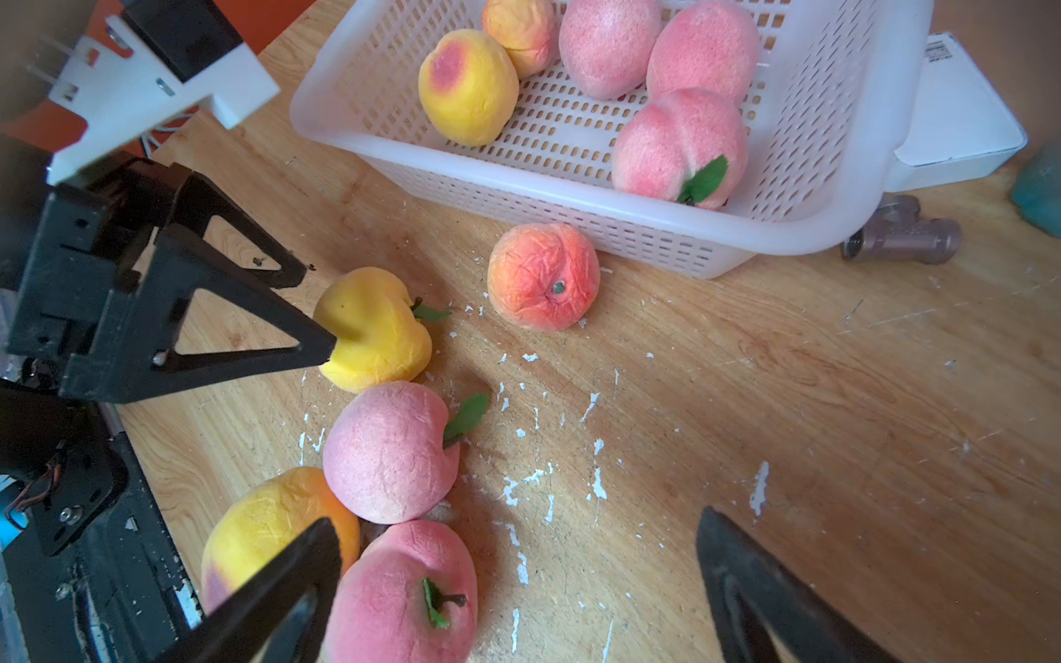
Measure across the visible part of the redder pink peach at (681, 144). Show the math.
Physical size ≈ 7.3 cm
Opposite edges: (621, 132), (747, 157)
Apparent size = √((747 - 621)² + (157 - 132)²) = 128 px
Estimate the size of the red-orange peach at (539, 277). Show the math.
Physical size ≈ 7.0 cm
Opposite edges: (487, 277), (599, 277)
Apparent size = 599 - 487 = 112 px
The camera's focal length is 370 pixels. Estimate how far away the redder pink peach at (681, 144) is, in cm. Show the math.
Distance = focal length · physical size / apparent size = 370 · 7.3 / 128 = 21.1 cm
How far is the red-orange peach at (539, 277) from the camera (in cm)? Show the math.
Distance = focal length · physical size / apparent size = 370 · 7.0 / 112 = 23.1 cm
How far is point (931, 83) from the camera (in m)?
0.252
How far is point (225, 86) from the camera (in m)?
0.151
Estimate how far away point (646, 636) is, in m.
0.197
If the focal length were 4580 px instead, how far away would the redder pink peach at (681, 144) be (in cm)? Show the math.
Distance = focal length · physical size / apparent size = 4580 · 7.3 / 128 = 261.2 cm
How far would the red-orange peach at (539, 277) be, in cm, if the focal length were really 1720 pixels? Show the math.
Distance = focal length · physical size / apparent size = 1720 · 7.0 / 112 = 107.5 cm
